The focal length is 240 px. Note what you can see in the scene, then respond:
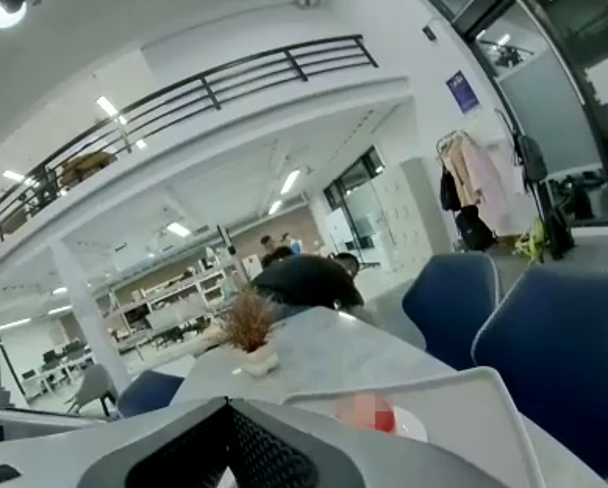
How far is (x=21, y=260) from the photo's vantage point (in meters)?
1.707

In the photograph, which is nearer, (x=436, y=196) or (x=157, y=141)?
(x=157, y=141)

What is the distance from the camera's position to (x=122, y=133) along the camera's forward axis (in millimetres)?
2425

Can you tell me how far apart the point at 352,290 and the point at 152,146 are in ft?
8.372

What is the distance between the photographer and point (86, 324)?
190.1 centimetres

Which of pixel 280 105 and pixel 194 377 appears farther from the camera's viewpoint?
pixel 280 105

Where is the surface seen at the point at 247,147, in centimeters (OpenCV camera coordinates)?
(-64.0, -120.8, 284.8)

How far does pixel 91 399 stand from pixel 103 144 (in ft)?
10.365

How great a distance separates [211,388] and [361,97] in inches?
141.47

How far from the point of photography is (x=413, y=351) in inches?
19.72

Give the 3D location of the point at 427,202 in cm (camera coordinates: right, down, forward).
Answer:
(186.7, -64.4, 365.1)

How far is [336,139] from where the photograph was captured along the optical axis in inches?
184.24

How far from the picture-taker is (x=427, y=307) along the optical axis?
0.819 metres

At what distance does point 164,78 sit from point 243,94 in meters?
1.222

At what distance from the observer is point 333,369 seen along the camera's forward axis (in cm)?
53.1

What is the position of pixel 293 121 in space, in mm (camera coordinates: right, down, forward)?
(-72, -1473, 2809)

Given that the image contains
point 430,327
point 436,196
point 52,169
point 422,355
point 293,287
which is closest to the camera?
point 422,355

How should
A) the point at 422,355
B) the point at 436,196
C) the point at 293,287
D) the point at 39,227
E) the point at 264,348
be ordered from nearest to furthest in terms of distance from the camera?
1. the point at 422,355
2. the point at 264,348
3. the point at 293,287
4. the point at 39,227
5. the point at 436,196

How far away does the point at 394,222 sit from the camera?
4218 millimetres

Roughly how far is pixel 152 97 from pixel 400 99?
3379 mm

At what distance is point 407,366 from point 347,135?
491.9 centimetres

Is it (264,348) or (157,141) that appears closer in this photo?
(264,348)

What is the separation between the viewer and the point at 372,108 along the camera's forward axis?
3.371m
